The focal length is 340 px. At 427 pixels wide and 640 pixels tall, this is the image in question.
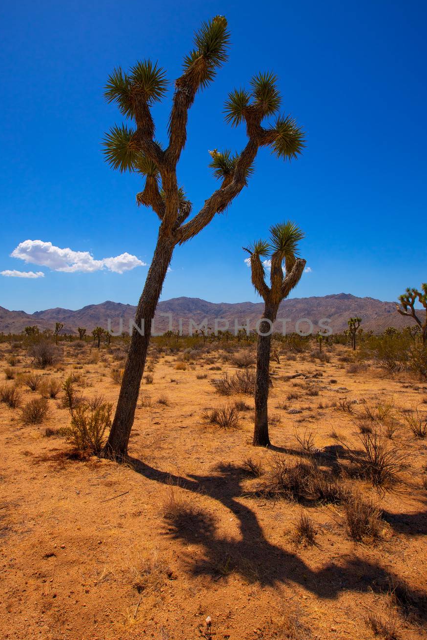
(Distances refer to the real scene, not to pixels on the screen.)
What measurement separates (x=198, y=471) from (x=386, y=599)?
318 cm

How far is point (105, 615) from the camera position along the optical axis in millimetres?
2647

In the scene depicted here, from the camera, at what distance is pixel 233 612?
2.67m

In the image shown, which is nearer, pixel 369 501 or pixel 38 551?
pixel 38 551

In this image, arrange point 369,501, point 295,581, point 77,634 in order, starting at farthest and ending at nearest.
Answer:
point 369,501 > point 295,581 > point 77,634

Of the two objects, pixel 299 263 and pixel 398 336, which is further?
pixel 398 336

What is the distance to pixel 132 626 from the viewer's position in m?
2.55

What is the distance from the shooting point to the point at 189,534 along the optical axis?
3.74m

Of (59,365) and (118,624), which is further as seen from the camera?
(59,365)

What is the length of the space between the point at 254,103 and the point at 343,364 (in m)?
15.4

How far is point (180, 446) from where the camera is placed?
6.58m

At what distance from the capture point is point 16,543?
11.6 feet

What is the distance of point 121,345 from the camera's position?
30.5 m

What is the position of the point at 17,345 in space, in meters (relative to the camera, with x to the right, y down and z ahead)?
(-15.16, 1.98, 26.73)

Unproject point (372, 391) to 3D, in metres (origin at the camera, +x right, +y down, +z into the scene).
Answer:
(5.45, 2.44, 11.60)

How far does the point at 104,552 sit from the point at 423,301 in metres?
19.7

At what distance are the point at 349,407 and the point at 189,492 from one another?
5786 millimetres

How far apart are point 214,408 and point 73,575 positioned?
5.96 meters

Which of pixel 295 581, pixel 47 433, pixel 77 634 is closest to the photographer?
pixel 77 634

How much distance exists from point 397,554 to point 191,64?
25.9 ft

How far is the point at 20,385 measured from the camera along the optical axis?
441 inches

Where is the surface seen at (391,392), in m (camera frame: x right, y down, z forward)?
(5.95, 2.43, 11.29)

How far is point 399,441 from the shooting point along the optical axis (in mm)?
6613
